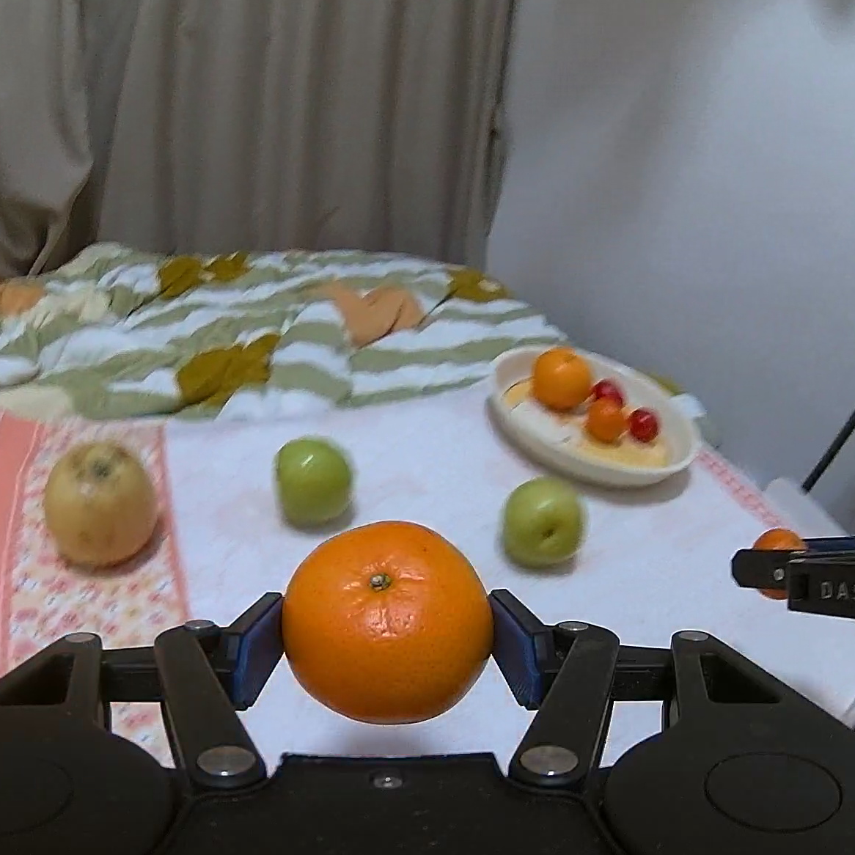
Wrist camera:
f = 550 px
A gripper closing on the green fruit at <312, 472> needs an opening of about 46 millimeters.
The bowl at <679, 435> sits 457 millimeters from the camera.
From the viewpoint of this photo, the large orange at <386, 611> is 121 millimeters away.
